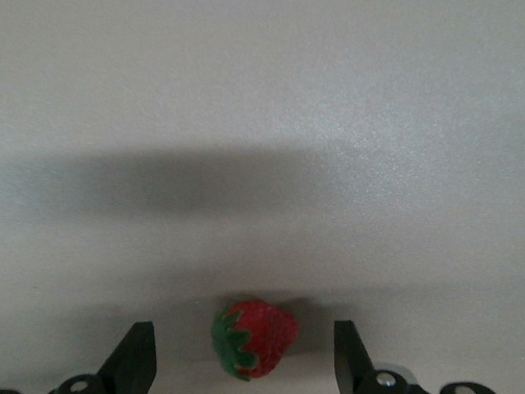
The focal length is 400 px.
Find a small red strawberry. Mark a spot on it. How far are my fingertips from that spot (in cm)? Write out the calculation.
Where the fingertips would meet: at (244, 339), depth ≈ 16.4 cm
Small red strawberry: at (253, 331), depth ≈ 15.8 cm
Ahead = object depth − fingertip depth = 15.8 − 16.4 = -0.6 cm
Right of the fingertips ≈ 0.4 cm
Down from the fingertips ≈ -0.5 cm
Straight-line distance = √(ahead² + right² + down²) = √((-0.6)² + 0.4² + (-0.5)²) = 0.9 cm
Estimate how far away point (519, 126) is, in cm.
17.0
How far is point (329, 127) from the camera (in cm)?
17.1
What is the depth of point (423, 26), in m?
0.168
